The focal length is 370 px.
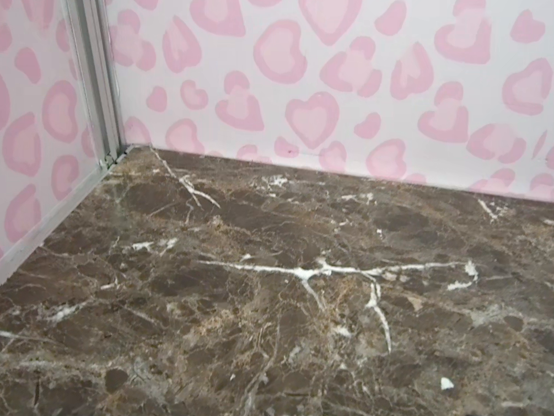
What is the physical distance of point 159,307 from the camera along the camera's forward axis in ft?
1.003

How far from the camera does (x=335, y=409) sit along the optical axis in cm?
24.9

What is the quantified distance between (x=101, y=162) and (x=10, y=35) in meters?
0.197

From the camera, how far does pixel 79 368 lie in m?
0.257

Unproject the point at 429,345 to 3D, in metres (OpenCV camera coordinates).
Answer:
(0.123, 0.104, 0.297)

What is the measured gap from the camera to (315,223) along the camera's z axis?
1.372 feet

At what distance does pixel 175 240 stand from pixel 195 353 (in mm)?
129

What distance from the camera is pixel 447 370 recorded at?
0.280m

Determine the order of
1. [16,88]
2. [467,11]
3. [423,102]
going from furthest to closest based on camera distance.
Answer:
1. [423,102]
2. [467,11]
3. [16,88]

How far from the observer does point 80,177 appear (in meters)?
0.518

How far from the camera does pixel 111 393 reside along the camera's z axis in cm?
24.5

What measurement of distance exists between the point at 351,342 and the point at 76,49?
46.1 centimetres

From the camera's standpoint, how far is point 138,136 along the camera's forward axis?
0.565 meters

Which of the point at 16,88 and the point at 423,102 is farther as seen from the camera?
the point at 423,102

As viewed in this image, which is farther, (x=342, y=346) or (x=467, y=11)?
(x=467, y=11)

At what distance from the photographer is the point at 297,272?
351 mm

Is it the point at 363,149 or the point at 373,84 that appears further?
the point at 363,149

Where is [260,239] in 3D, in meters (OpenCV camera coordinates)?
(-0.018, 0.031, 0.387)

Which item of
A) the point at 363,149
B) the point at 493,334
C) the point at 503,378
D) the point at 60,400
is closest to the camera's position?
the point at 60,400

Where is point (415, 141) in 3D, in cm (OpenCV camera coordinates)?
(19.2, -8.6, 52.0)

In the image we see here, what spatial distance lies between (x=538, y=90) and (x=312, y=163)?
0.972 ft

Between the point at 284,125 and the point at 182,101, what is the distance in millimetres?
148

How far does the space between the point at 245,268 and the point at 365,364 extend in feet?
0.441
